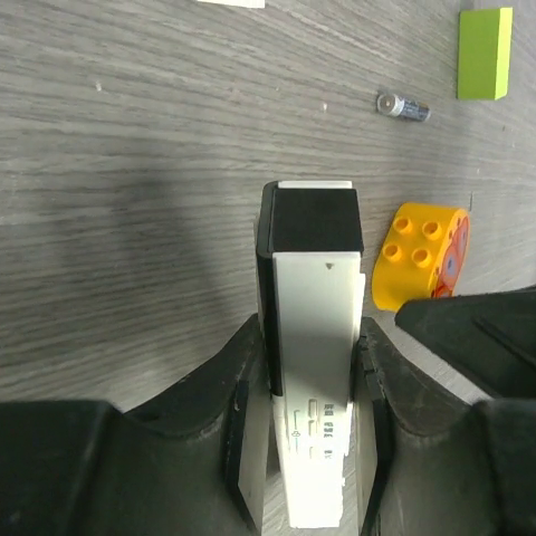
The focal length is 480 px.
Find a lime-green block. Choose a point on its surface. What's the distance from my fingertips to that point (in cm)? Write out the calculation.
Where the fingertips would meet: at (308, 328), depth ~ 14.9 cm
Lime-green block: at (480, 66), depth ~ 28.7 cm
Ahead = object depth - fingertip depth = 28.7 - 14.9 = 13.8 cm
Right of the fingertips ~ 10.0 cm
Down from the fingertips ~ -14.0 cm
Total distance = sqrt(ahead**2 + right**2 + down**2) = sqrt(13.8**2 + 10.0**2 + (-14.0)**2) = 22.1 cm
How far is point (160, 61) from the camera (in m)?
0.128
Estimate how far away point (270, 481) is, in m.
0.207
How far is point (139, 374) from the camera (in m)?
0.141
